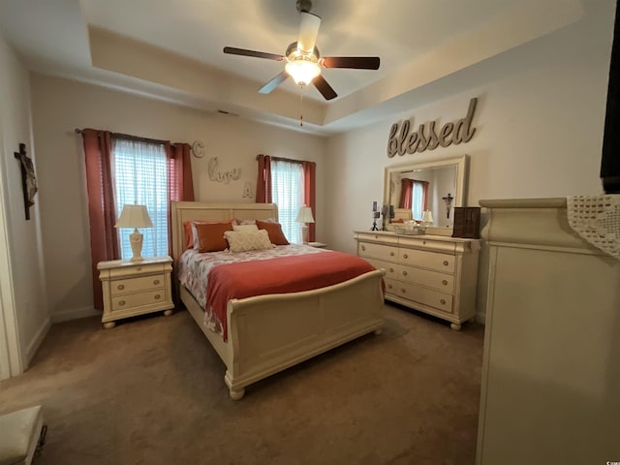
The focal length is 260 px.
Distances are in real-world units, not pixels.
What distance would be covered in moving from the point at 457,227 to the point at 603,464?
244 cm

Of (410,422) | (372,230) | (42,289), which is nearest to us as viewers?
(410,422)

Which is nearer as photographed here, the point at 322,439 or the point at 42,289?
the point at 322,439

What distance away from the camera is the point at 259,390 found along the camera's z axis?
1817 mm

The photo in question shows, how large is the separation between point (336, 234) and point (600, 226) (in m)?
4.23

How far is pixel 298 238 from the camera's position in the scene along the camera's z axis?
182 inches

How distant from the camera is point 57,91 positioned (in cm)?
271

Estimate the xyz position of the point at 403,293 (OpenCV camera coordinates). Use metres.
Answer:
(1.17, 0.75, 3.20)

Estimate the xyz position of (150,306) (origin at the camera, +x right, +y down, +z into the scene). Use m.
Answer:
(-1.80, 0.84, 2.89)

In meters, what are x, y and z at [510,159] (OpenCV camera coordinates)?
(2.08, -0.76, 2.66)

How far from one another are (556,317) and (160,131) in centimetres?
396

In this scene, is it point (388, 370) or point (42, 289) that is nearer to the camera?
point (388, 370)

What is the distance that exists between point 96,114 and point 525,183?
4662 millimetres

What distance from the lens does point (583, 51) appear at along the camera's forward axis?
86.2 inches

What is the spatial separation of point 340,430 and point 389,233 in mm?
2326

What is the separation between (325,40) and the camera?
2.51m

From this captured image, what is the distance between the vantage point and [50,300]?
2.78 meters

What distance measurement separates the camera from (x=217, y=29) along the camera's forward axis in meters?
2.36

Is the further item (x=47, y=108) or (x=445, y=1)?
(x=47, y=108)

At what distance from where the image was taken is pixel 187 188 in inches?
135

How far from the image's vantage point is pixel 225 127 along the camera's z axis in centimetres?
376

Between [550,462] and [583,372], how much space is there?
330 millimetres

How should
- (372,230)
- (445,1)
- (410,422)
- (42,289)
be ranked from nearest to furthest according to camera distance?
(410,422)
(445,1)
(42,289)
(372,230)
